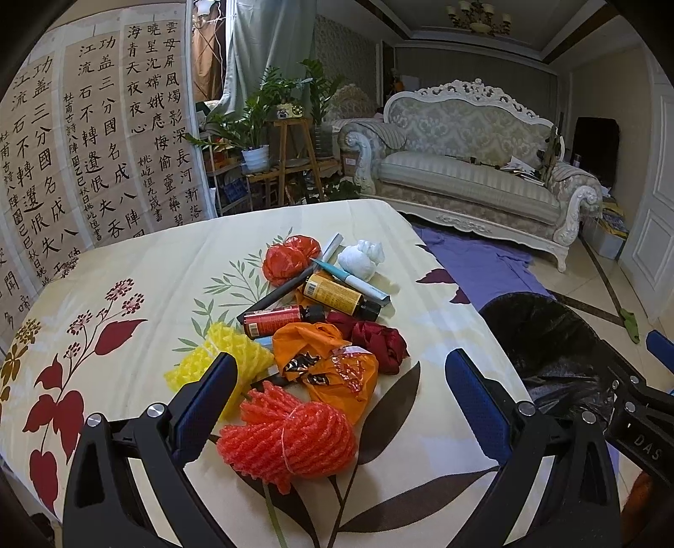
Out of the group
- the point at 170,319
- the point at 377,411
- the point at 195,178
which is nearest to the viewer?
the point at 377,411

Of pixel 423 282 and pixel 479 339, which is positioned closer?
pixel 479 339

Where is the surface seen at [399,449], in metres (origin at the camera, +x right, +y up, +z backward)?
(0.038, -0.108, -0.140)

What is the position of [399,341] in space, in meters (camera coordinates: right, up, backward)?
(0.043, -0.042, -0.180)

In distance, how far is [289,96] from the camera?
113.7 centimetres

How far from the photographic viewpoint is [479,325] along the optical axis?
0.714 ft

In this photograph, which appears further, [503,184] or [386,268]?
[503,184]

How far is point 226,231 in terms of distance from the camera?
39.6 centimetres

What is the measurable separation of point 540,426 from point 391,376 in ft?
0.460

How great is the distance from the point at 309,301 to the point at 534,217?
1637mm

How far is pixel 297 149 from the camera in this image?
1.307 meters

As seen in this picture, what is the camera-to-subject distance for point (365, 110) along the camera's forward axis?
10.748ft

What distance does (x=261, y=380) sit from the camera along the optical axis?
6.97 inches

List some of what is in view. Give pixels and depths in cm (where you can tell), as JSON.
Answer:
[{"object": "table", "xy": [127, 270], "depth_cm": 31.8}, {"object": "red foam net", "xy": [291, 439]}]

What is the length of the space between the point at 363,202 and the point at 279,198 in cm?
101.5

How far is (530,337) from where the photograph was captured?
36.6cm

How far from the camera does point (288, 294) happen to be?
265 millimetres

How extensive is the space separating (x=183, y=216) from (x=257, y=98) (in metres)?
0.741
